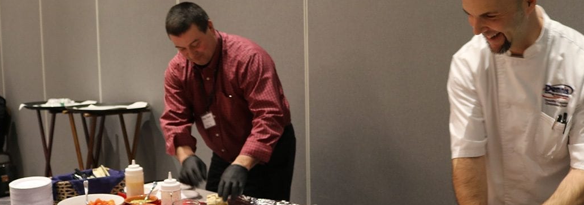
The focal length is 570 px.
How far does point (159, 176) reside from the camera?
4.45 meters

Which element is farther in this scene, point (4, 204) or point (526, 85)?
point (4, 204)

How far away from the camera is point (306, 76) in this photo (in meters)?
3.27

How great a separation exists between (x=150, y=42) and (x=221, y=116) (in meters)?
2.11

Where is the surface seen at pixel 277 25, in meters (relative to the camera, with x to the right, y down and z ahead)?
(-0.08, -0.46, 3.39)

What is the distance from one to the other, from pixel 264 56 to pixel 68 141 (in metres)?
3.63

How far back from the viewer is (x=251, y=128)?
255cm

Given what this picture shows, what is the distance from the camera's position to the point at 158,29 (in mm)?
4294

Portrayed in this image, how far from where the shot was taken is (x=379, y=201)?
3001mm

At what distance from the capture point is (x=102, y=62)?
4968mm

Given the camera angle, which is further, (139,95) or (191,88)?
(139,95)

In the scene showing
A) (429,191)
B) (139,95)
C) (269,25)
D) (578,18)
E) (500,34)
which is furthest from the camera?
(139,95)

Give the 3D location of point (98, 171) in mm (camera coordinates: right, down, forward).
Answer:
(-749, 266, 2199)

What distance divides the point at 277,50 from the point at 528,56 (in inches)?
77.4

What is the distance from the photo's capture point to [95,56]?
5055 millimetres

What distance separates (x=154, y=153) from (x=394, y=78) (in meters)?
2.37

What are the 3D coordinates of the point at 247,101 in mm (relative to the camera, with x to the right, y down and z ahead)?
(-194, -4, 2466)

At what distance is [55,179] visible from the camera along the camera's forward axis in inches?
82.0

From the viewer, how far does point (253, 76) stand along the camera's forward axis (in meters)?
2.39

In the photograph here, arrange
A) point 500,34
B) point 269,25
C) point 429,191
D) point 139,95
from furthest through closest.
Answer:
point 139,95 → point 269,25 → point 429,191 → point 500,34

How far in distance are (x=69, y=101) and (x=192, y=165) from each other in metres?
3.14

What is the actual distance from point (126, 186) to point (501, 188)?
1.27 m
